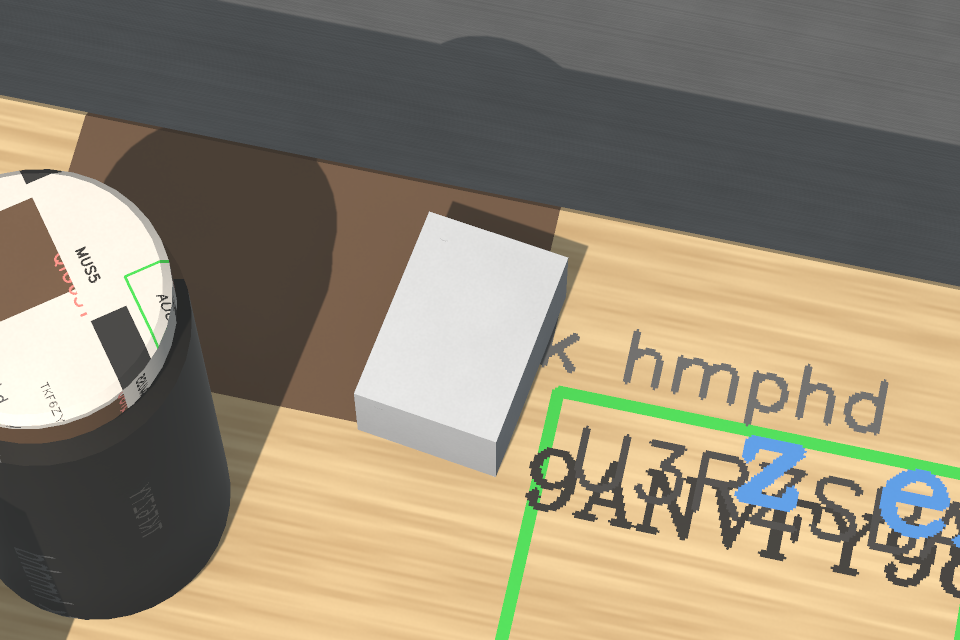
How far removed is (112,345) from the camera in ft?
2.235

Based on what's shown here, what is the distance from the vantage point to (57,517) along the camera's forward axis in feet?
2.375

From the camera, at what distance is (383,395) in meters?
0.801

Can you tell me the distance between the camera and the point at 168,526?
75.8 cm

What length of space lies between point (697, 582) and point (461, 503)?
0.220ft

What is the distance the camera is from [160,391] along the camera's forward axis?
0.697 meters

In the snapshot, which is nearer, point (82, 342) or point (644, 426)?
point (82, 342)

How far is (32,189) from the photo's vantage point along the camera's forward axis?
697 mm

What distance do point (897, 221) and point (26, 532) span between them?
2.350ft

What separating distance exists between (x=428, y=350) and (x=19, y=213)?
14.8 centimetres

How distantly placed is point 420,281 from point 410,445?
0.045 metres

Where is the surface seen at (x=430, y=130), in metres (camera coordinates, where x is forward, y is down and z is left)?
(1.400, -0.088, 0.023)

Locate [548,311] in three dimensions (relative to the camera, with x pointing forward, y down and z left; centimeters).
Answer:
(81.3, -0.2, -1.8)

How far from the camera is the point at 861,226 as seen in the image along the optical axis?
139.2 centimetres

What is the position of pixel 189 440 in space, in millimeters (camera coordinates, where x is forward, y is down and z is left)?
(732, 29, 70)

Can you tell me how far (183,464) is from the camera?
2.419ft

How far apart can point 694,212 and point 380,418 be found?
2.049 ft

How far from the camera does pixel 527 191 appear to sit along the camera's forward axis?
1437 millimetres

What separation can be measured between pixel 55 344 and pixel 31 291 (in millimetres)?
14
